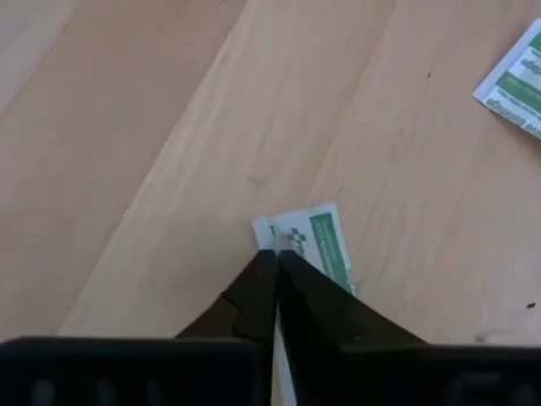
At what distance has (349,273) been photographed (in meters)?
0.108

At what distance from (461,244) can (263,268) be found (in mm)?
64

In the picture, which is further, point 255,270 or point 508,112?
point 508,112

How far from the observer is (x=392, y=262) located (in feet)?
0.363

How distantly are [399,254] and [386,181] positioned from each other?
0.022 m

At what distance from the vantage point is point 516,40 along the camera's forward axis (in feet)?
0.412

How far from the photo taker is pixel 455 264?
0.373ft

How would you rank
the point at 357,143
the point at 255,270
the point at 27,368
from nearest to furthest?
the point at 27,368
the point at 255,270
the point at 357,143

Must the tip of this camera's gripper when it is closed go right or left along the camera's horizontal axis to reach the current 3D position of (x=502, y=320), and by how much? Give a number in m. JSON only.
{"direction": "right", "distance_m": 0.068}

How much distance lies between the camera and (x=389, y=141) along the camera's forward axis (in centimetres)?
11.5

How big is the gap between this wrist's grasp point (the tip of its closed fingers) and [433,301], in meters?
0.048

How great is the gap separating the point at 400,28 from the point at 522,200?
6.6 centimetres

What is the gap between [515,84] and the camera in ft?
0.404

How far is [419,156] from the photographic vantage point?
0.116 meters

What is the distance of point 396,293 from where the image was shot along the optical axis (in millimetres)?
110

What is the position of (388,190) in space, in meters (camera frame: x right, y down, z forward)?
(0.035, -0.004, 0.113)

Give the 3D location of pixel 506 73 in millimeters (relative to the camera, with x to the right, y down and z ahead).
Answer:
(76, -42, 123)

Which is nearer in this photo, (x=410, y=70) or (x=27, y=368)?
(x=27, y=368)

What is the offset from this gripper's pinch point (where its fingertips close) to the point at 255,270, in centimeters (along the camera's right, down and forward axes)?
(-0.5, -0.3, -2.0)

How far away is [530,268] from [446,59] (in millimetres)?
70

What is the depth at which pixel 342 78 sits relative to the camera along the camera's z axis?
0.116 m

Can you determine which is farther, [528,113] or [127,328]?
[528,113]

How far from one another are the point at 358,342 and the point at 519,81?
11.0cm

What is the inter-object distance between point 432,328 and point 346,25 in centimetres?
9.6

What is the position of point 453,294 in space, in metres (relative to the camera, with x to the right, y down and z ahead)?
(0.054, 0.027, 0.112)

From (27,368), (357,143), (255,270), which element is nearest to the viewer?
(27,368)
